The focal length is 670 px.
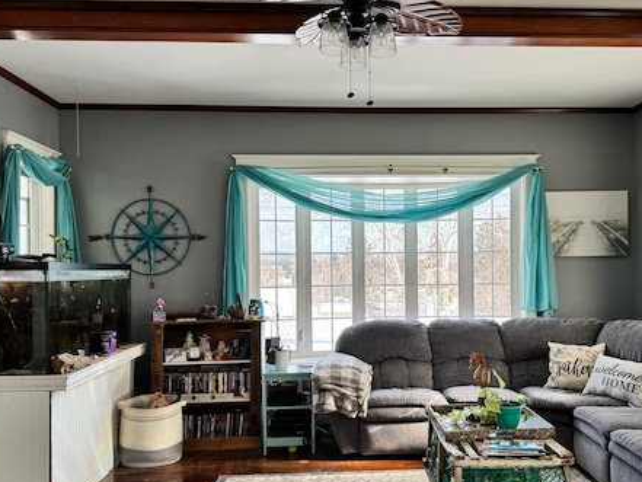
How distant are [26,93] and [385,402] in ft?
11.4

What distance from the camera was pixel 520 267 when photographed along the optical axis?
5.75m

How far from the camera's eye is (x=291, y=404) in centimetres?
507

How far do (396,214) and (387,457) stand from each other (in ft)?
6.53

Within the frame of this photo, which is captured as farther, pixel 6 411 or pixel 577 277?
pixel 577 277

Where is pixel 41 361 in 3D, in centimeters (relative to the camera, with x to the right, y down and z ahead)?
(-156, 68, 388)

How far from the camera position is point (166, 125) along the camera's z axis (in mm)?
5815

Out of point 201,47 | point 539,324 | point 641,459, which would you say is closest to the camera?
point 641,459

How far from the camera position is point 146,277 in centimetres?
575

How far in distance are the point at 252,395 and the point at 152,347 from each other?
85 centimetres

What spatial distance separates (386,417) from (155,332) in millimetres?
1871

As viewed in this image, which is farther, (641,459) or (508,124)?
(508,124)

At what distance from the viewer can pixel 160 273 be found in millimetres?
5751

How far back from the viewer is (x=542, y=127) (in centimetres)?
577

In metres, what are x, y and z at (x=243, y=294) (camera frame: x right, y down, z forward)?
(-0.63, 0.45, 5.61)

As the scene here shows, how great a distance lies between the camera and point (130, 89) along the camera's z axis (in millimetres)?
5282

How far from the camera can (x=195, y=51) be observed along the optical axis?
4.31 meters

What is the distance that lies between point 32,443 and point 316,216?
2909mm

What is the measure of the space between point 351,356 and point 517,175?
6.90 feet

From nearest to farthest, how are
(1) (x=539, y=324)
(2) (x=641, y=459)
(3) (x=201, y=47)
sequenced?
(2) (x=641, y=459) → (3) (x=201, y=47) → (1) (x=539, y=324)

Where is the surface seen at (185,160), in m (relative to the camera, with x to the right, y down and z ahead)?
(-1.13, -0.67, 5.80)

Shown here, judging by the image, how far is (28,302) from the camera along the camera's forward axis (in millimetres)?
3897

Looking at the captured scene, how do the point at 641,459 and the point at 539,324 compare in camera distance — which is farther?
the point at 539,324
